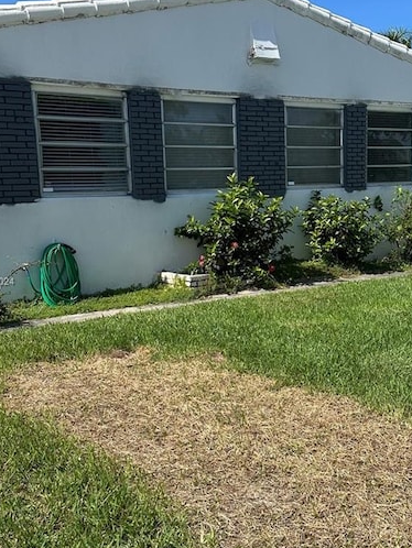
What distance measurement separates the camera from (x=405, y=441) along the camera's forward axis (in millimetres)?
3524

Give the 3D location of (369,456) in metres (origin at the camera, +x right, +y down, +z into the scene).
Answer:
(0.90, 1.00, 3.37)

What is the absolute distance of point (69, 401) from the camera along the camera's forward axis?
174 inches

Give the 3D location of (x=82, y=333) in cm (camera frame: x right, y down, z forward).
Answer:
(-122, 60, 618)

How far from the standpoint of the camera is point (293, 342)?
567 cm

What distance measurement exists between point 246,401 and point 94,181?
17.5 feet

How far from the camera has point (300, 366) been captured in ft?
16.2

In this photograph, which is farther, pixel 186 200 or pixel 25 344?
pixel 186 200

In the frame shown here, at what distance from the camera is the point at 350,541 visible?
2.62m

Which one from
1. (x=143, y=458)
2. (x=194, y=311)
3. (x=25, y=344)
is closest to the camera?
(x=143, y=458)

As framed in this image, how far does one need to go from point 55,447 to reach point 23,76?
5.72 metres

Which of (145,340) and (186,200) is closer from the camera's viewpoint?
(145,340)

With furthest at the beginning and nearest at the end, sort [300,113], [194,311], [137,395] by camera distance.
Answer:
[300,113], [194,311], [137,395]

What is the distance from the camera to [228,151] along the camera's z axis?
10.0 metres

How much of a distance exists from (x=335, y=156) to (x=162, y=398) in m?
7.91

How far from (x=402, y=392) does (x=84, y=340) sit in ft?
9.96

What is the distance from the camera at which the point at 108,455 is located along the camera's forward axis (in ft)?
11.6

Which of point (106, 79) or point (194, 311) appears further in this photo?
point (106, 79)

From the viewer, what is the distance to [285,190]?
10477 millimetres

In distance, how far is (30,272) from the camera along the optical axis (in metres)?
8.22

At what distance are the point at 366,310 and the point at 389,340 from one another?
4.49 feet

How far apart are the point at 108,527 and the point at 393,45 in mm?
10825

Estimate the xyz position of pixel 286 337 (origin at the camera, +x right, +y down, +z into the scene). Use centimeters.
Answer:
(77, 60, 589)
